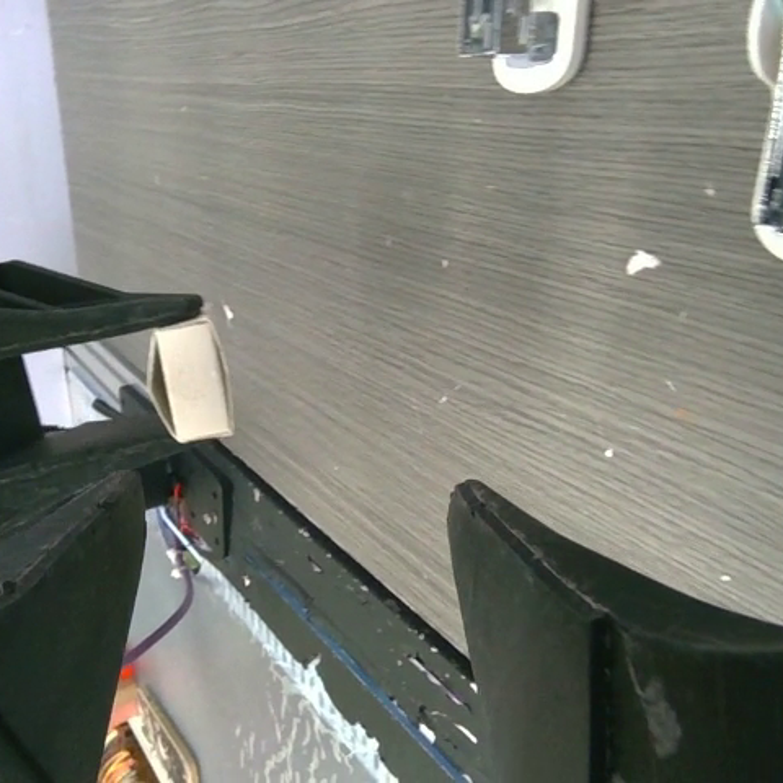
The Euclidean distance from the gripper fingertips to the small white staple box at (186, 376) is 5 centimeters.
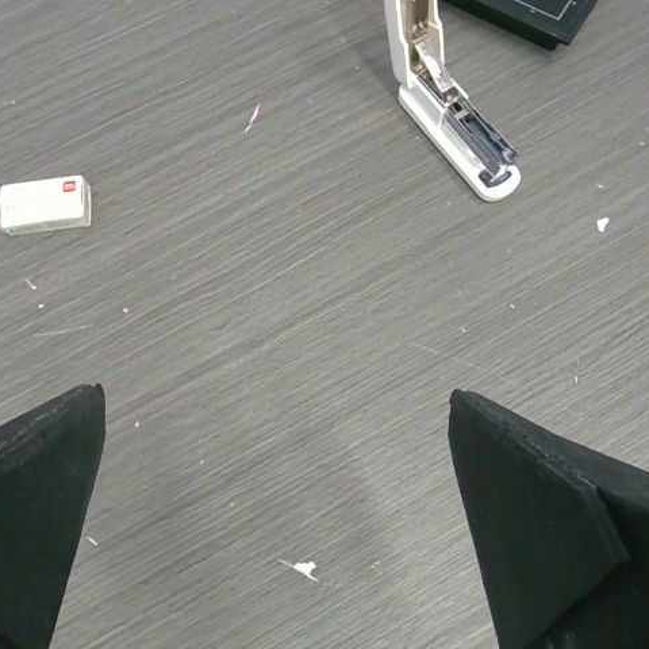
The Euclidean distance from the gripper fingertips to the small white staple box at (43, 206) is 29 centimeters.
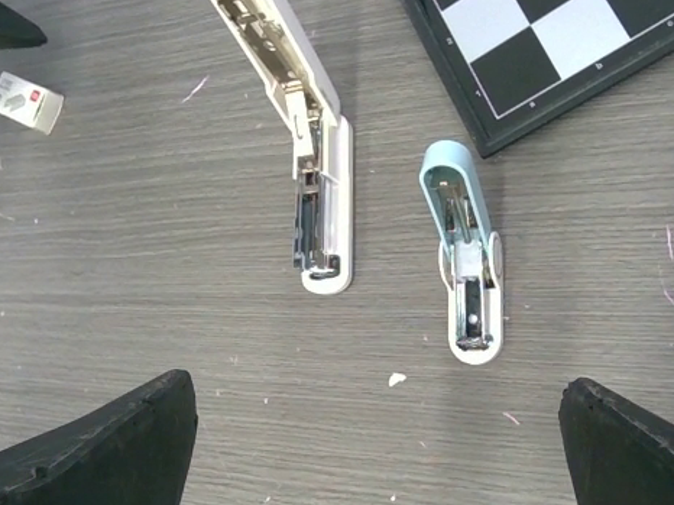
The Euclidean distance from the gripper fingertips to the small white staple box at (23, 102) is 44 centimeters.
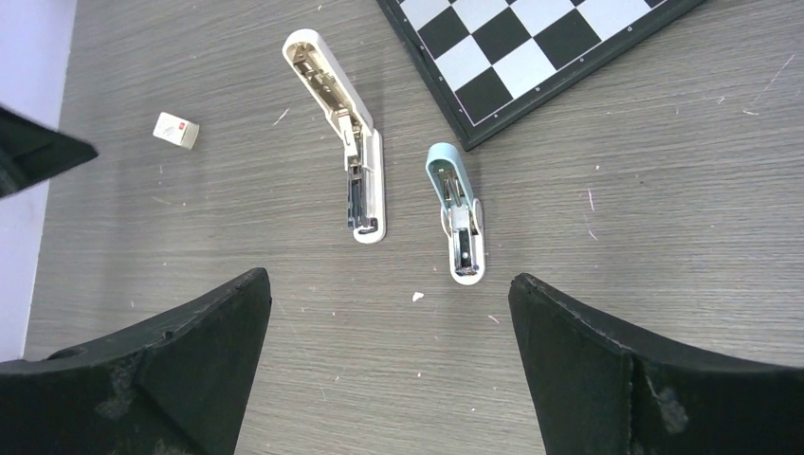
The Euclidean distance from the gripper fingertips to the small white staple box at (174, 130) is 44 centimeters.
